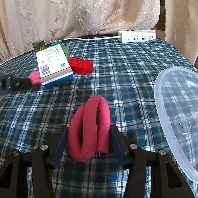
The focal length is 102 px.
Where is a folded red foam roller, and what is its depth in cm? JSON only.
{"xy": [92, 127], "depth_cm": 10.4}
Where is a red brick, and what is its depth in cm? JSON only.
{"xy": [80, 65], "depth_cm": 20.6}
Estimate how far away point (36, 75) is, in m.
0.214
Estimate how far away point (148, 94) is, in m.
0.154
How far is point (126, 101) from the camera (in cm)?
15.1
